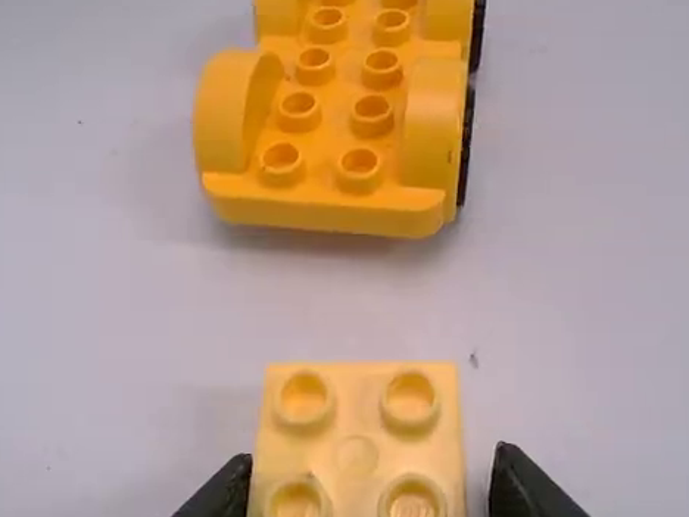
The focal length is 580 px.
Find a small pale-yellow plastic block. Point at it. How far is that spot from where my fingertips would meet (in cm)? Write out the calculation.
Where the fingertips would meet: at (373, 479), depth ≈ 9.5 cm
Small pale-yellow plastic block: at (355, 514), depth ≈ 7.9 cm
Forward = object depth − fingertip depth = 7.9 − 9.5 = -1.6 cm
Right of the fingertips ≈ -0.3 cm
Down from the fingertips ≈ -0.1 cm
Total distance = √(forward² + right² + down²) = √((-1.6)² + (-0.3)² + (-0.1)²) = 1.6 cm
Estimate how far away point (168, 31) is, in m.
0.18
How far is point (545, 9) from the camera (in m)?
0.18
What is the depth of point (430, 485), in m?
0.08
